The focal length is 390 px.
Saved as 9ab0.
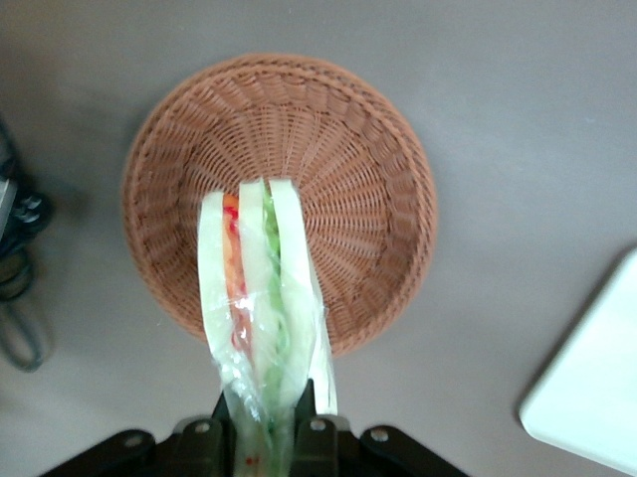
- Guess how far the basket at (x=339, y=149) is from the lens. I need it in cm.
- Around 37.3 cm.
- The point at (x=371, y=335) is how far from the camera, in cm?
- Around 38.3 cm.
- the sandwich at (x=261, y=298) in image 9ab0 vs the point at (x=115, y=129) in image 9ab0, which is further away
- The point at (x=115, y=129) in image 9ab0.
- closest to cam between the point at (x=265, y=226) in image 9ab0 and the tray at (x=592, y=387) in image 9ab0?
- The point at (x=265, y=226) in image 9ab0.
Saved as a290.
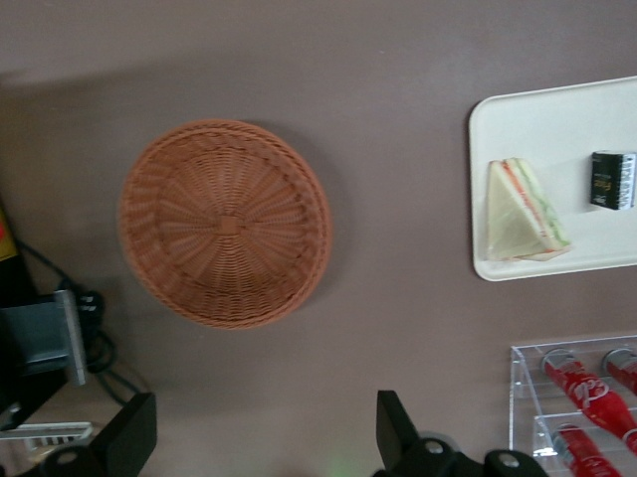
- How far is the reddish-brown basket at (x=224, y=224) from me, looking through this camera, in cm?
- Around 56.4 cm.
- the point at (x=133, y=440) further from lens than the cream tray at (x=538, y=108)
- No.
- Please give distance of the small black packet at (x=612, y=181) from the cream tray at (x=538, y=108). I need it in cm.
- Around 13.7 cm.
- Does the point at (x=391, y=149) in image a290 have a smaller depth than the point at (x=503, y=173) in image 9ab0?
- No.
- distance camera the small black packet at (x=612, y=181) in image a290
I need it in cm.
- Around 51.0 cm.
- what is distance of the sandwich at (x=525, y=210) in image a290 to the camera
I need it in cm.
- Around 51.1 cm.
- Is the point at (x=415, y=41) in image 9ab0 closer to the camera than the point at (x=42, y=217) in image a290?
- Yes.
